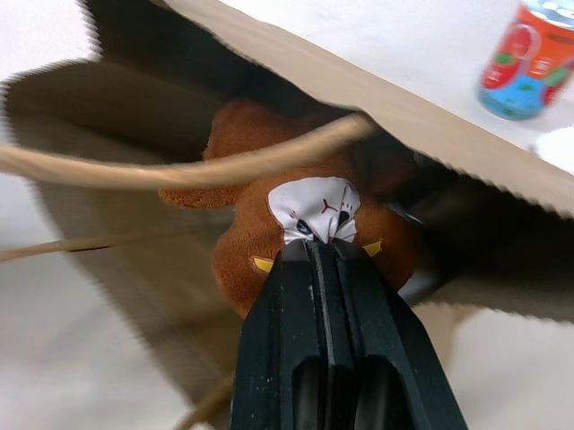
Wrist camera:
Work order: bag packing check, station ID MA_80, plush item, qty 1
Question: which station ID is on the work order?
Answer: MA_80

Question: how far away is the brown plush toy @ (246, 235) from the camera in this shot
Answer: 0.106m

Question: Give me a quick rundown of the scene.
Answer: A dark gripper is reaching into an open brown paper bag with a brown plush toy in it. The bag has rope-like handles and sits on a pale surface. A colorful drink can stands nearby at the top right.

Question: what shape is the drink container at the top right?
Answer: Cylindrical

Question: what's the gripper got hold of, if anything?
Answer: A brown plush toy, by its white face

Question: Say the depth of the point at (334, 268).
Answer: 0.077m

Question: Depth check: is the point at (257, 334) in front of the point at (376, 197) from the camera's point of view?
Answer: yes

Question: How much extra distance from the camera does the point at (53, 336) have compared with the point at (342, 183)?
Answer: 0.069m

